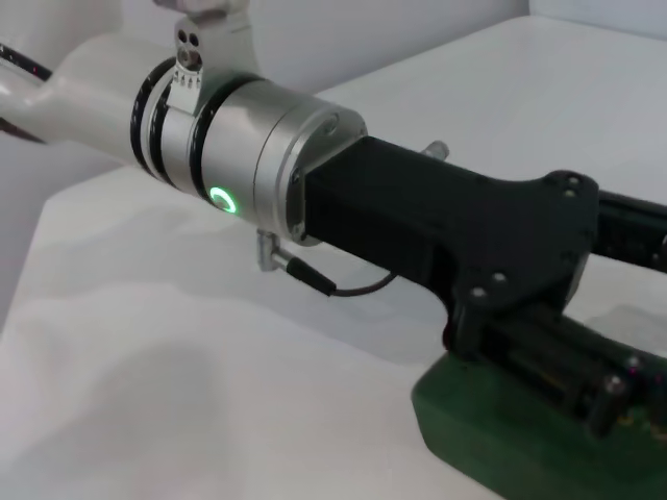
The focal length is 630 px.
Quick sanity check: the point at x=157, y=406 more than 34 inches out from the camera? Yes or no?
No
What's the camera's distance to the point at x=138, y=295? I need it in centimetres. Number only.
49.6
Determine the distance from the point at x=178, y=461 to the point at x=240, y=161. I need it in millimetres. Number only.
168
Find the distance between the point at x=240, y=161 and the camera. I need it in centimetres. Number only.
24.8
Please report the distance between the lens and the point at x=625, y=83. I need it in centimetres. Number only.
58.6
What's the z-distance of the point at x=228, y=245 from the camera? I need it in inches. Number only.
21.0
